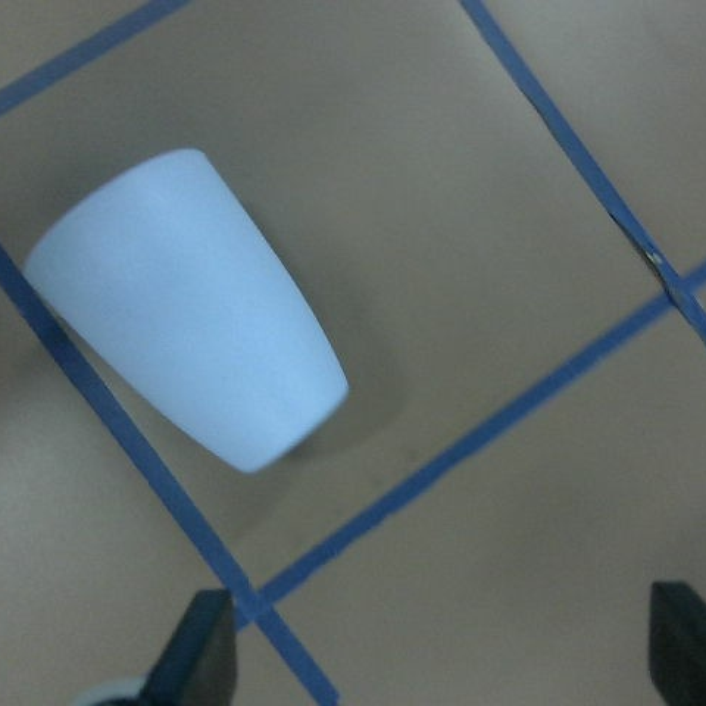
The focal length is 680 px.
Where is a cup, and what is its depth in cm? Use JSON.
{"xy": [159, 271], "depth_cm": 22.3}
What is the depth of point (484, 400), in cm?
30.9
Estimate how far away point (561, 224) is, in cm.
31.9
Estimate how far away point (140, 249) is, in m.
0.221
